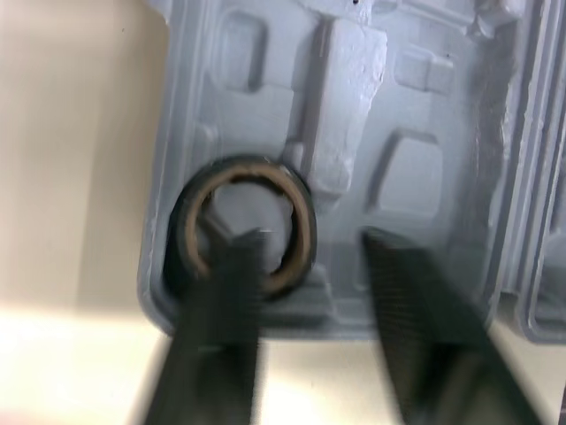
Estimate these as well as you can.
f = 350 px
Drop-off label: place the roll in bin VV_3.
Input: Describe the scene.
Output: An open gray plastic case with molded recesses sits on a pale surface. A dark ring with a brown inner rim, like a roll of tape, lies in one corner of it. Two blurry dark gripper fingers reach in from the bottom of the view.
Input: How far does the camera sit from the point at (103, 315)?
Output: Close to 10.1 centimetres.
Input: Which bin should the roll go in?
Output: The roll should go in bin VV_3.
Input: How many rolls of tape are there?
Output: Just one
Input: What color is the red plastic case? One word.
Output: Gray
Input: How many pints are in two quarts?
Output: Four pints
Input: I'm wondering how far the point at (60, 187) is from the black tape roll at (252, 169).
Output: ~5.3 centimetres
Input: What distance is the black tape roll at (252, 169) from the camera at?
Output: The depth is 10.1 centimetres.
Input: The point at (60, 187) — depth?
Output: The point at (60, 187) sits about 9.5 centimetres away.
